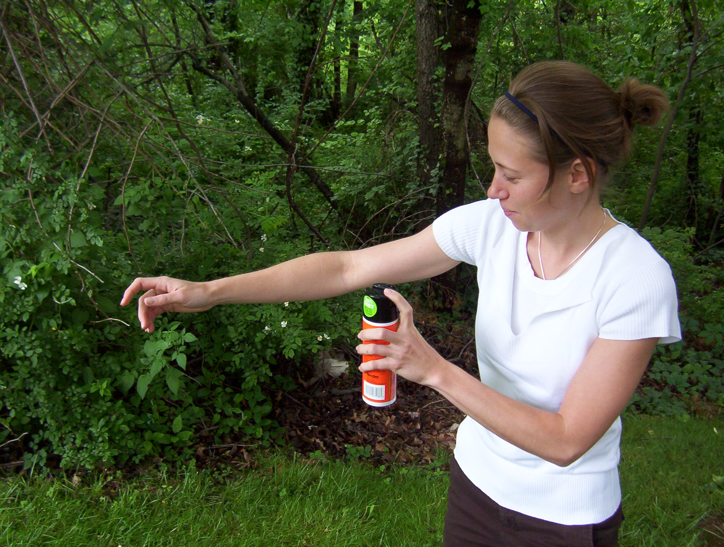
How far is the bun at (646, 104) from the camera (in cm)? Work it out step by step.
Endpoints: (619, 105), (669, 105)
Real size ≈ 8.1 cm
Apparent size = 669 - 619 = 50 px
Focal length ≈ 750 px
Distance = focal length · real size / apparent size = 750 · 8.1 / 50 = 121.5 cm
